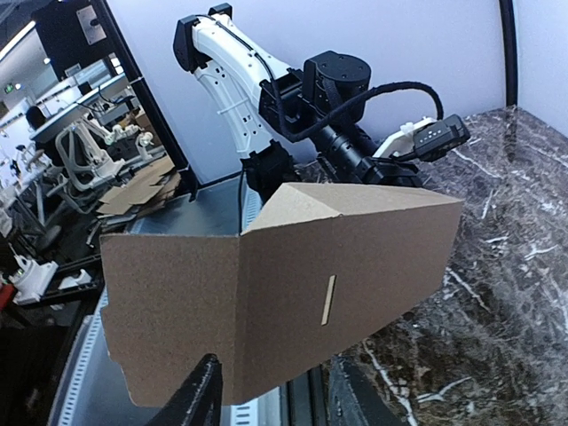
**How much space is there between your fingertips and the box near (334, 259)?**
approximately 6.8 cm

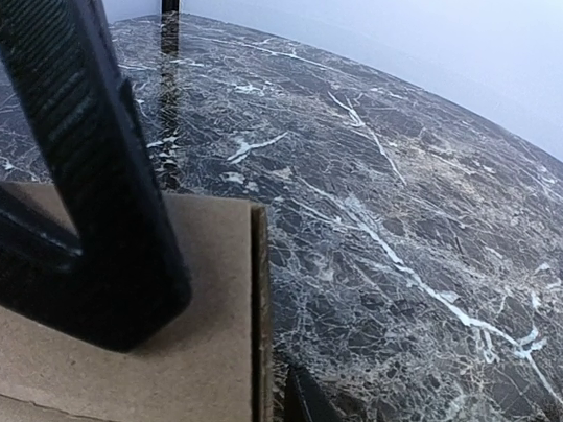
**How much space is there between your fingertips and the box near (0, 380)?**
approximately 6.5 cm

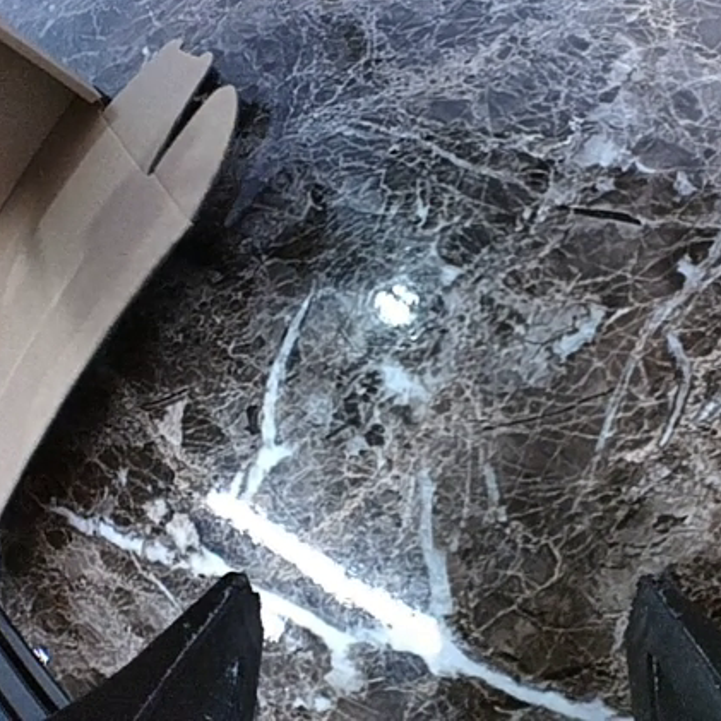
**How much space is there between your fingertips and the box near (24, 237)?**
approximately 24.3 cm

